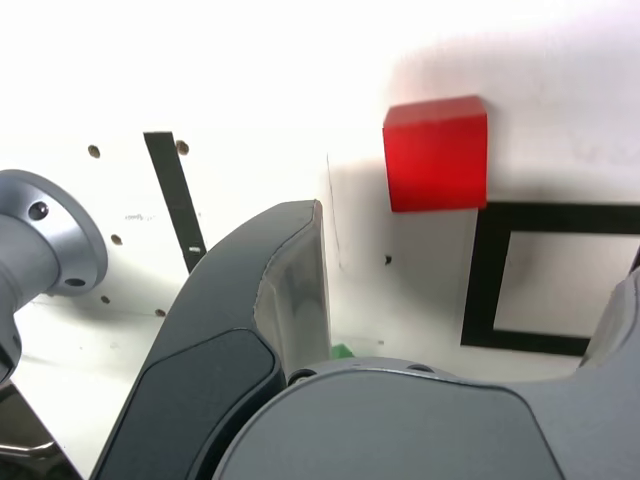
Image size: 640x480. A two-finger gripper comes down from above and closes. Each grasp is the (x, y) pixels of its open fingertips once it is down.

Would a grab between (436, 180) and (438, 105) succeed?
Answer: No

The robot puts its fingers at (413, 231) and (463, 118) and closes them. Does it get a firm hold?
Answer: No

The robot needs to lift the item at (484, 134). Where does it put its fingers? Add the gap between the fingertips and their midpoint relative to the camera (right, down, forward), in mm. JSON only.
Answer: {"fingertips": [[369, 153], [505, 138]], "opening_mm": 62, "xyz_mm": [56, -45, 185]}

